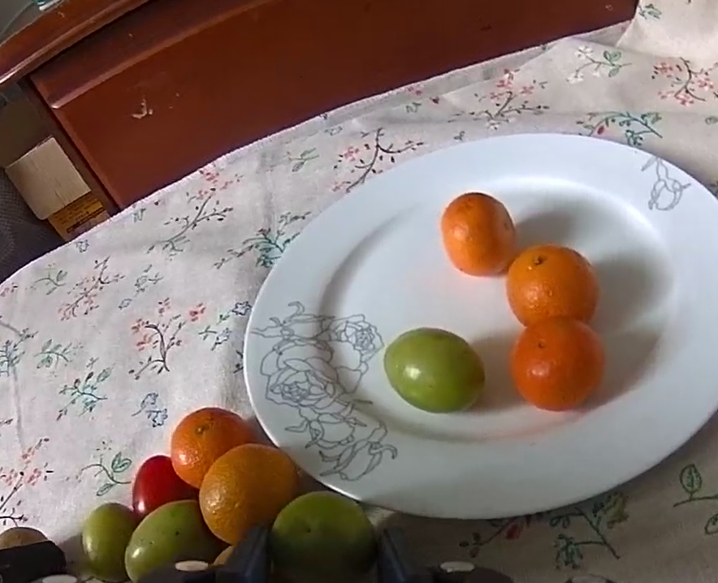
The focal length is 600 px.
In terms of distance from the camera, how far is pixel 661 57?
32.7 centimetres

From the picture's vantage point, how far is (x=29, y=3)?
67.9cm

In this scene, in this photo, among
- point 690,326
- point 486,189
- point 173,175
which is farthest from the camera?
point 173,175

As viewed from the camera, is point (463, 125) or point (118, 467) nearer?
point (118, 467)

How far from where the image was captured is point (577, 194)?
0.26 metres

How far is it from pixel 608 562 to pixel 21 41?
1.359 ft

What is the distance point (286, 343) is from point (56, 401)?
153 mm

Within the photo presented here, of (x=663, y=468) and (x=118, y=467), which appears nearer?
(x=663, y=468)

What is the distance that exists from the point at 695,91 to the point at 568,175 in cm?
12.3

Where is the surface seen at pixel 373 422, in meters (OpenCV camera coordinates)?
(0.005, 0.045, 0.203)

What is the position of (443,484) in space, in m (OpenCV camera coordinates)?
(0.026, 0.057, 0.173)

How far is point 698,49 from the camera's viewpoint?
1.044 ft

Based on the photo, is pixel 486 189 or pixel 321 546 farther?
pixel 486 189

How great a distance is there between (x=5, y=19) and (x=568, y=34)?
0.72m

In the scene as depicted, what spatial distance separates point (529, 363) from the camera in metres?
0.18

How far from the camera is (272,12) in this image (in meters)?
0.35

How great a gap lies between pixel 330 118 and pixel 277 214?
0.294 feet

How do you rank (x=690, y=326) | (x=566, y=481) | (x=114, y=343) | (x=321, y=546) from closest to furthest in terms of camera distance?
(x=321, y=546)
(x=566, y=481)
(x=690, y=326)
(x=114, y=343)

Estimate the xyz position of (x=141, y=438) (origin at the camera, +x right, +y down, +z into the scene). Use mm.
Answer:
(-98, 64, 254)

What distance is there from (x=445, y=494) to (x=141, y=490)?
0.12 metres

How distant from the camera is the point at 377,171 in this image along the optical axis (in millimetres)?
342

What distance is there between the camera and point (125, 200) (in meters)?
0.43

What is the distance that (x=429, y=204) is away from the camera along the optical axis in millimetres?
293
